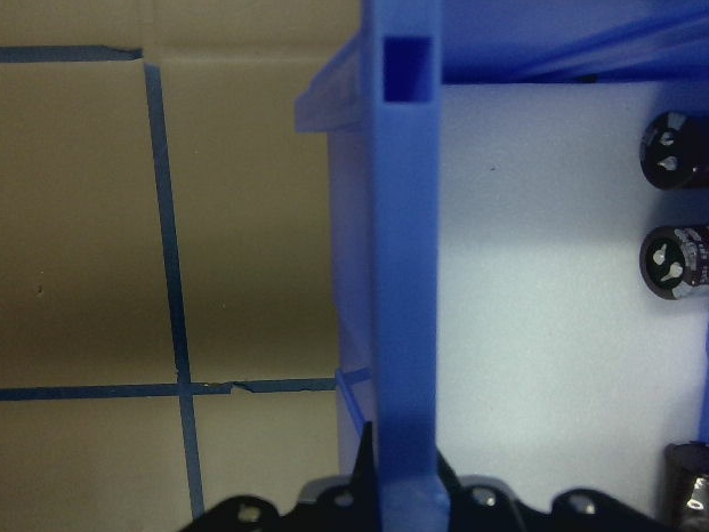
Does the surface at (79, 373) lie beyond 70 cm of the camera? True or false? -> False
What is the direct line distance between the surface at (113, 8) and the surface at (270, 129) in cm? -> 12.4
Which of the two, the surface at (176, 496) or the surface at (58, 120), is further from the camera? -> surface at (176, 496)
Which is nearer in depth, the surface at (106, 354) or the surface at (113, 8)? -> surface at (113, 8)
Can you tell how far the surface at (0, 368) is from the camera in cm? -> 39.4
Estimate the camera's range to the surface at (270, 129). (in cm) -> 36.2
